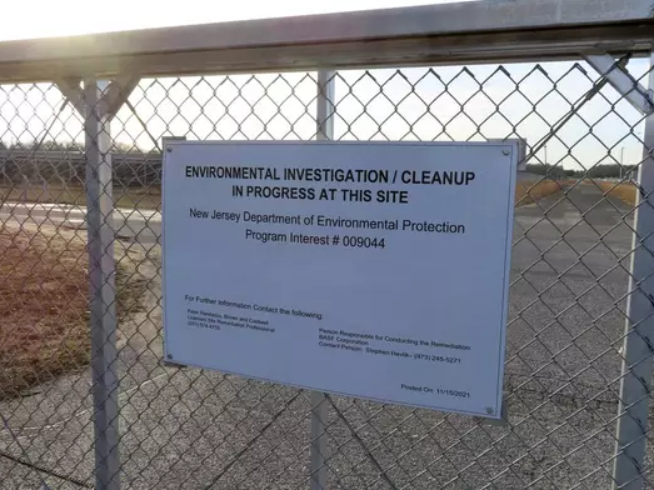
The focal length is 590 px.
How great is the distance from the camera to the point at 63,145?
2.54 meters

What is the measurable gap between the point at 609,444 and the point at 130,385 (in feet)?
12.1

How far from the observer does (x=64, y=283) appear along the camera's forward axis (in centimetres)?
968

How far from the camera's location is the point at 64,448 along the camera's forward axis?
3.80 metres

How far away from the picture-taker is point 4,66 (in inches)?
87.2

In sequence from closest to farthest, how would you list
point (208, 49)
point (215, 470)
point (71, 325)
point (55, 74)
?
point (208, 49) < point (55, 74) < point (215, 470) < point (71, 325)

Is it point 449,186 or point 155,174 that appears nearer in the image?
point 449,186

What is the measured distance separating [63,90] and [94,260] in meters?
0.63

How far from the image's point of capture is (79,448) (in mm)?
3824

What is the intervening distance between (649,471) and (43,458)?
3.68 meters

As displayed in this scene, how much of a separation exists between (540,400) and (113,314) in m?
3.54

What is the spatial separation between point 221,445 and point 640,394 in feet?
9.86

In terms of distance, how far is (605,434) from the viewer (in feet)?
13.2

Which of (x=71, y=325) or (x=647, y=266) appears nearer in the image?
(x=647, y=266)

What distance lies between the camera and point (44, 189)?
2.42m

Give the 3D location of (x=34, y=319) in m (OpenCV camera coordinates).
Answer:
(-3.62, 0.92, 7.29)

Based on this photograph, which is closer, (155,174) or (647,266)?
(647,266)

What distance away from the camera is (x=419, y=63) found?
5.25 ft

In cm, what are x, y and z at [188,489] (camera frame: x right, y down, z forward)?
(-79, 139, 335)

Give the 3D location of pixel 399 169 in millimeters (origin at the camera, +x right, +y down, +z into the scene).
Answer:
(188, -196, 1516)

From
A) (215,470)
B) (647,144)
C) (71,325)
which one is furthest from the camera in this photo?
(71,325)

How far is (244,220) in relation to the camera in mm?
1748

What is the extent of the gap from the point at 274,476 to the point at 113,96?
2428 millimetres
